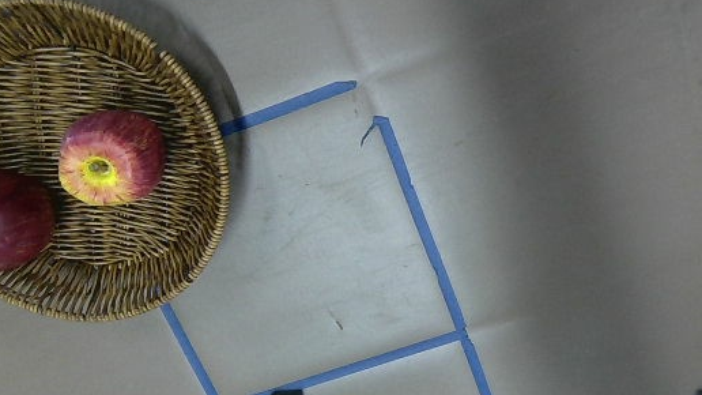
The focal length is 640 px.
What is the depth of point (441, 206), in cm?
52.7
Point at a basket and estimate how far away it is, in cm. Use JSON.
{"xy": [71, 60], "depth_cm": 48.1}
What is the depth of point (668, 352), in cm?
57.3
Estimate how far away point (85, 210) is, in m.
0.520
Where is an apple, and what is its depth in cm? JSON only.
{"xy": [113, 151], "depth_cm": 43.6}
